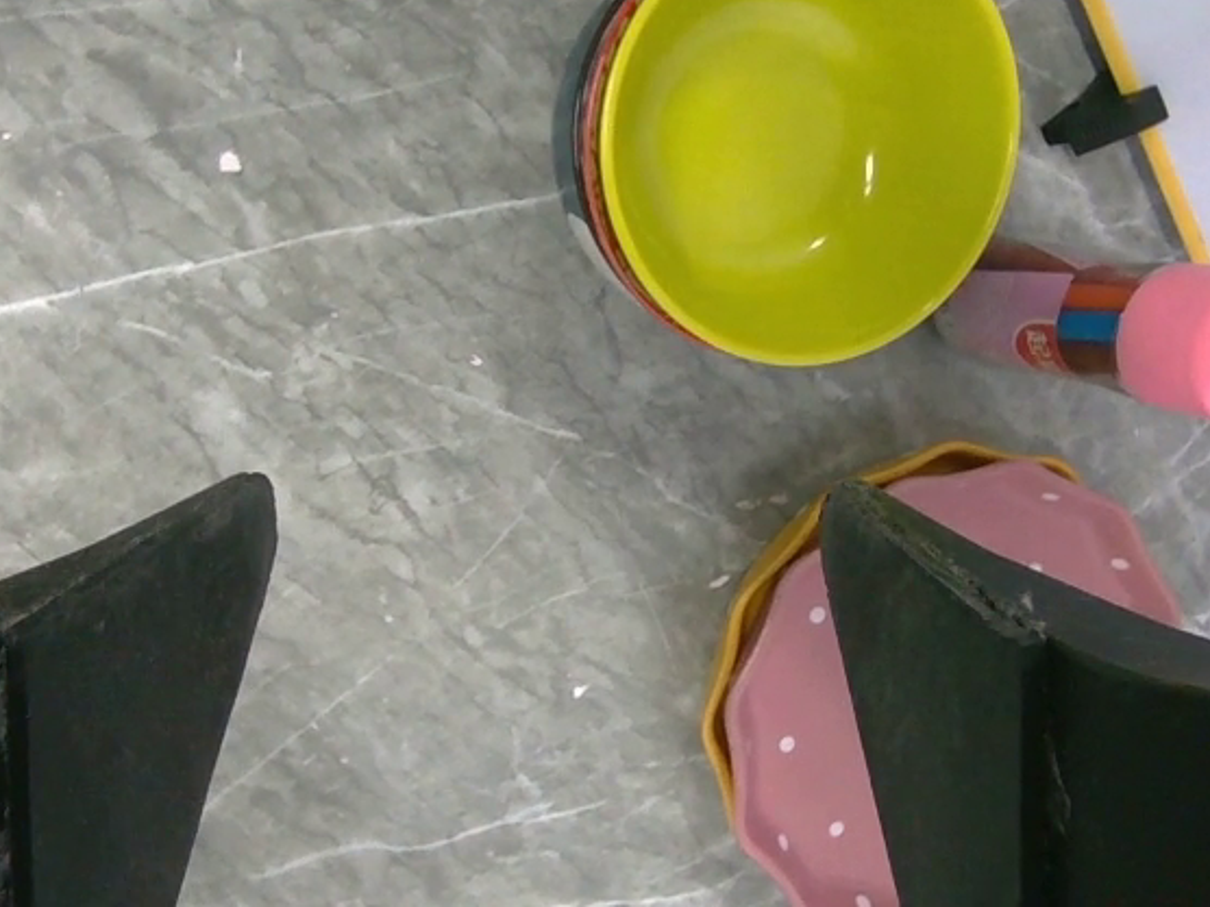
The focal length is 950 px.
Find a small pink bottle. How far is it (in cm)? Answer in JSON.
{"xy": [1208, 340], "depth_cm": 24.5}
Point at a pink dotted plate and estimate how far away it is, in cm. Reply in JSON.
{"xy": [1043, 520], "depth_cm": 36.4}
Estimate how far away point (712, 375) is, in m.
0.343
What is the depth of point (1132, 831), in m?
0.066
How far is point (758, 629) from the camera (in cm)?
34.0
